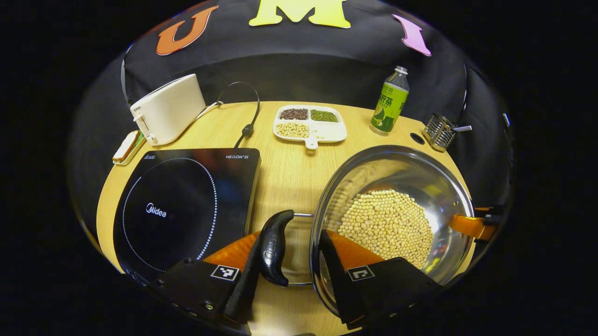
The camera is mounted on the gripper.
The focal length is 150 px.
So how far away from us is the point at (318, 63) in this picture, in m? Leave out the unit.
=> 0.361
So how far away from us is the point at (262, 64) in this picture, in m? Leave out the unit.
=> 0.352
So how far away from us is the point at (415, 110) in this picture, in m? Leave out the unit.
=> 0.445
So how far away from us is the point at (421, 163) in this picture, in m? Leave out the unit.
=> 0.177
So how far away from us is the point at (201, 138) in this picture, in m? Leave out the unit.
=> 0.282
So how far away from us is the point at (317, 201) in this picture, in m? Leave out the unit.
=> 0.201
